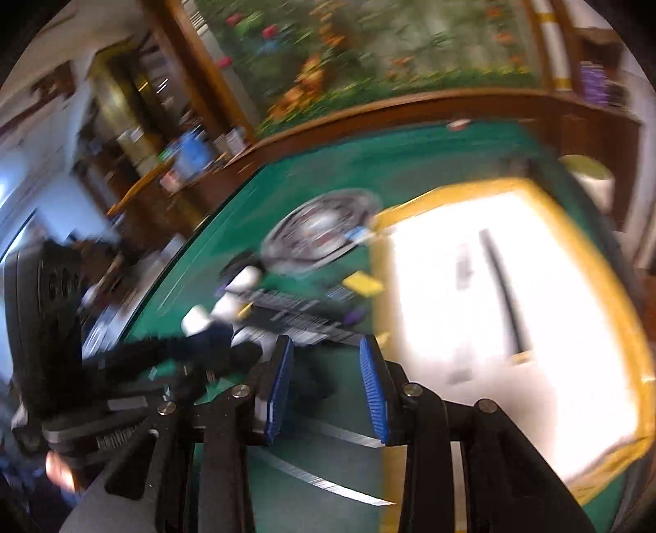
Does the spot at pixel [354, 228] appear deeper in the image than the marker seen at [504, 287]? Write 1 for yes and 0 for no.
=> 1
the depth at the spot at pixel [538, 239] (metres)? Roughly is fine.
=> The depth is 0.19 metres.
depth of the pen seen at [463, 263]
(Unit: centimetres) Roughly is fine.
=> Looks like 22 centimetres.
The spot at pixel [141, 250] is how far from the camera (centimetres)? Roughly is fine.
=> It's 330 centimetres away.
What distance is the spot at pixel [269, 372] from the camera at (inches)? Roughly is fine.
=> Close to 3 inches.
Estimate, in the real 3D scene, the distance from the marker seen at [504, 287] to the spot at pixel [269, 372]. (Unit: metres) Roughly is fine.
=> Approximately 0.20 metres.
